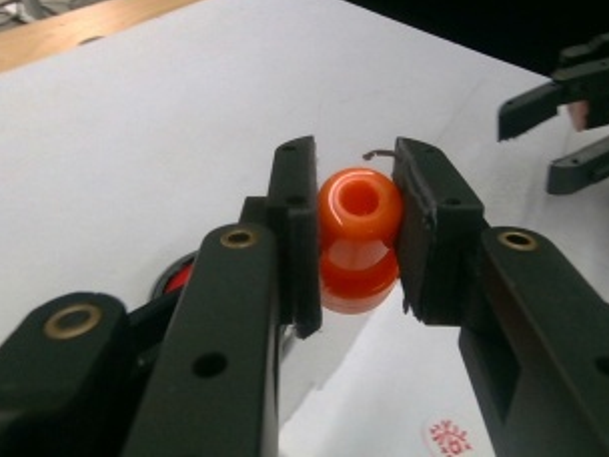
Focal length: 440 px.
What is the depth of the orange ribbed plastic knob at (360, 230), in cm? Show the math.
Physical size ≈ 3.4 cm
Edge pixels: (360, 169), (360, 311)
Size in pixels = 311 - 169 = 142 px
Distance from the camera = focal length · physical size / size in pixels = 440 · 3.4 / 142 = 10.5 cm
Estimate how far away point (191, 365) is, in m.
0.049
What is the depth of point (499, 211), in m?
0.299
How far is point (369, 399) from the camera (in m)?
0.195
